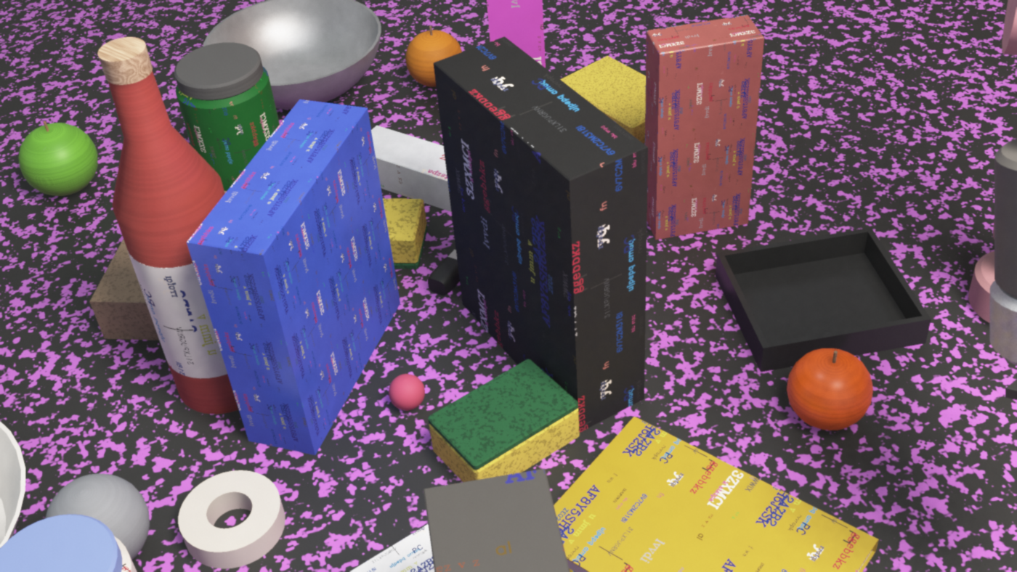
the sponge located at (505, 425) vs the surface at (766, 252) farther - the surface at (766, 252)
straight-line distance the sponge located at (505, 425) to the box located at (701, 124) - 309 mm
the box located at (701, 124) camera depth - 985 mm
the surface at (707, 427) distance to camera - 892 mm
